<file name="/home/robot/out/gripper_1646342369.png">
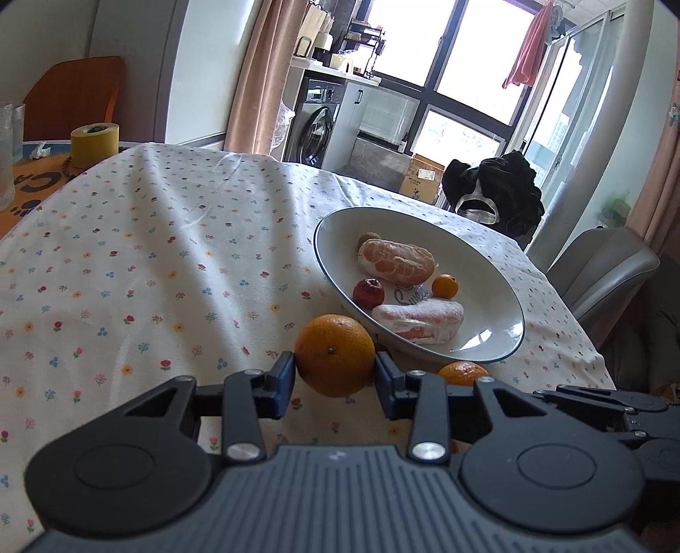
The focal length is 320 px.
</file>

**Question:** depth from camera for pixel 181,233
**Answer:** Approximately 248 mm.

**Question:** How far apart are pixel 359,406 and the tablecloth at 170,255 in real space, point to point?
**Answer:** That's roughly 184 mm.

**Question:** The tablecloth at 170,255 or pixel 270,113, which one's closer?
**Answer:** I'd say the tablecloth at 170,255.

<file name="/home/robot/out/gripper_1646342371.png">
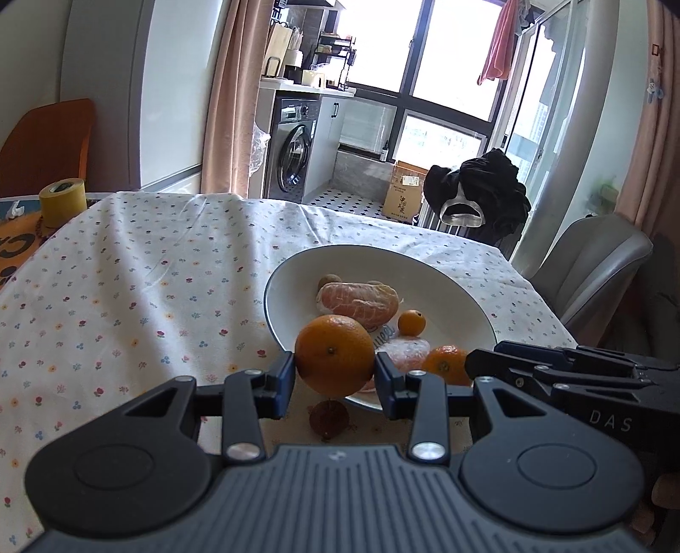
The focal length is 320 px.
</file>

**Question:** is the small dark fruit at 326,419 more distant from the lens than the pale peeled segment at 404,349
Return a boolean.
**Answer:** False

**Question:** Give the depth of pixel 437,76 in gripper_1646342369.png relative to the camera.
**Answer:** 2166 mm.

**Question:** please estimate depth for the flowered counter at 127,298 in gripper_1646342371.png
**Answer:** The camera is 241 mm from the flowered counter at 127,298 in gripper_1646342371.png.

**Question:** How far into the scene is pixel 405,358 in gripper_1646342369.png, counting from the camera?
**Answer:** It's 226 mm away.

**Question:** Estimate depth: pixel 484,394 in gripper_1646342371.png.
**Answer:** Close to 80 mm.

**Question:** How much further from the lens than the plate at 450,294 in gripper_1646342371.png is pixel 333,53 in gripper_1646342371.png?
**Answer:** The gap is 1864 mm.

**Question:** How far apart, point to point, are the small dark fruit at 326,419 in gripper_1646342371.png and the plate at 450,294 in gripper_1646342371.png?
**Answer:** Best guess: 192 mm.

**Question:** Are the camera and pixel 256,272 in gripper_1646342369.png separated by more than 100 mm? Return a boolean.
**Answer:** True

